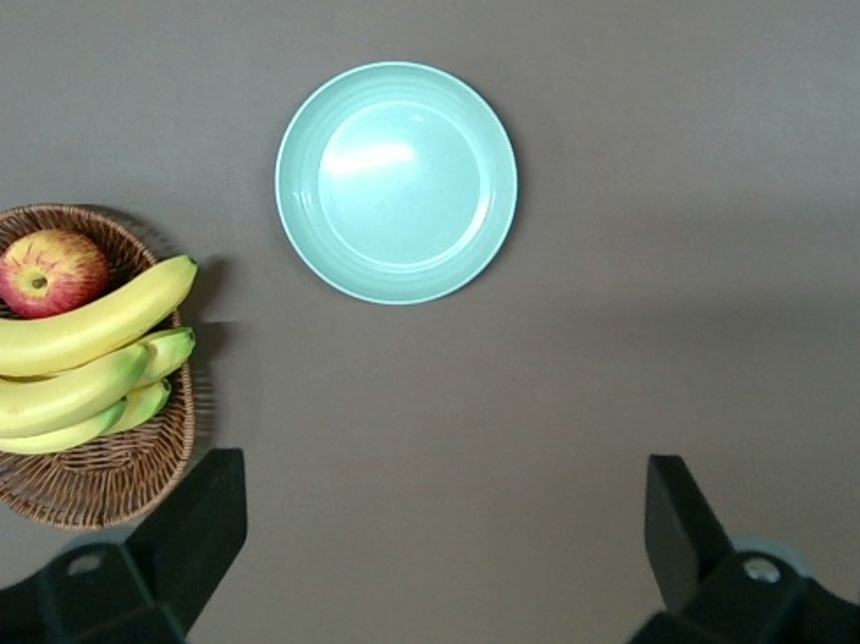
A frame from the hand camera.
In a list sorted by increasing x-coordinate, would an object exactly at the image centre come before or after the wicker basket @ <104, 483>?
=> after
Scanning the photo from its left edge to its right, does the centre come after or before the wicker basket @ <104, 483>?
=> after
